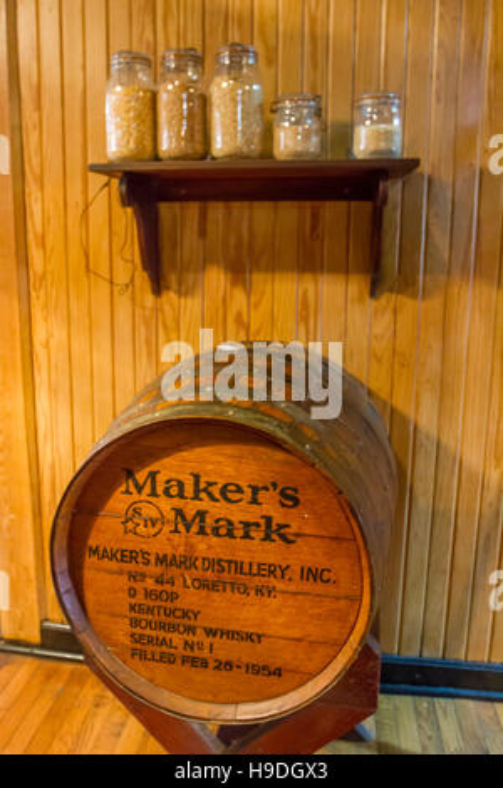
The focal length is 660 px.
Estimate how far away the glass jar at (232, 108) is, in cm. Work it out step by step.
Edge pixels: (236, 43), (235, 158)
True size: about 29.2 cm
Apparent size = sqrt((236 - 235)^2 + (158 - 43)^2) = 115 px
Distance = focal length * true size / apparent size = 660 * 29.2 / 115 = 167.6 cm
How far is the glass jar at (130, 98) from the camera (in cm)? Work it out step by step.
Edge pixels: (129, 50), (130, 160)
True size: about 28.3 cm
Apparent size = sqrt((130 - 129)^2 + (160 - 50)^2) = 110 px
Distance = focal length * true size / apparent size = 660 * 28.3 / 110 = 169.8 cm
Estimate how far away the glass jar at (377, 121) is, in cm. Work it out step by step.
Edge pixels: (377, 92), (377, 157)
True size: about 16.6 cm
Apparent size = 157 - 92 = 65 px
Distance = focal length * true size / apparent size = 660 * 16.6 / 65 = 168.6 cm
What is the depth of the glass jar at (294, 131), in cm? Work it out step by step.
Edge pixels: (297, 95), (297, 159)
True size: about 16.6 cm
Apparent size = 159 - 95 = 64 px
Distance = focal length * true size / apparent size = 660 * 16.6 / 64 = 171.2 cm
